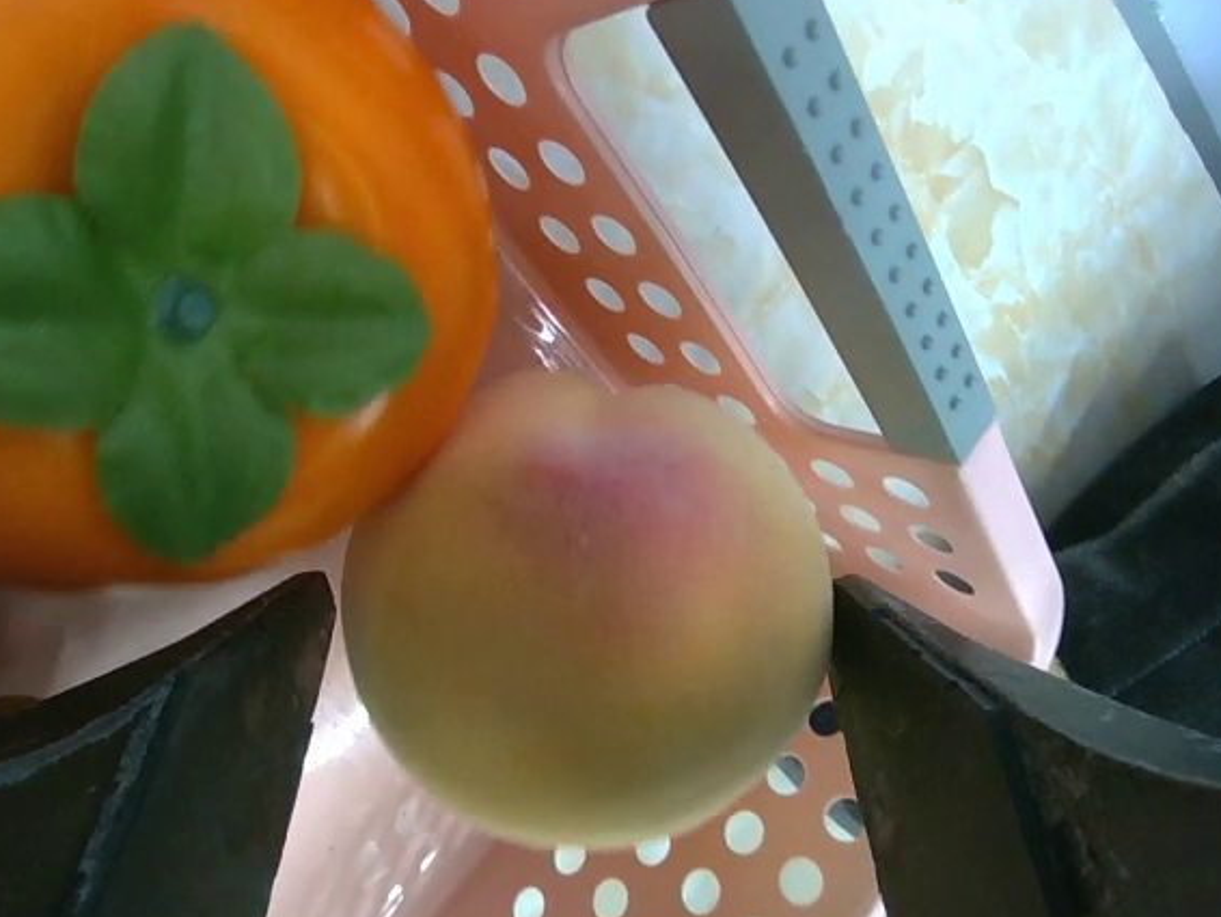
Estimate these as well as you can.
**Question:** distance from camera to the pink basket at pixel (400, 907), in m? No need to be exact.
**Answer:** It's 0.20 m away.

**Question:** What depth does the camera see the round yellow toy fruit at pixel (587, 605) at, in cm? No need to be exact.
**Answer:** It's 10 cm away.

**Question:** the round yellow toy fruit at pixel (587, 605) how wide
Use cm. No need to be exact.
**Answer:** About 6 cm.

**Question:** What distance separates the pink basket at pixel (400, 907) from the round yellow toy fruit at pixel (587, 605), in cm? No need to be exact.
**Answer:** Somewhere around 14 cm.

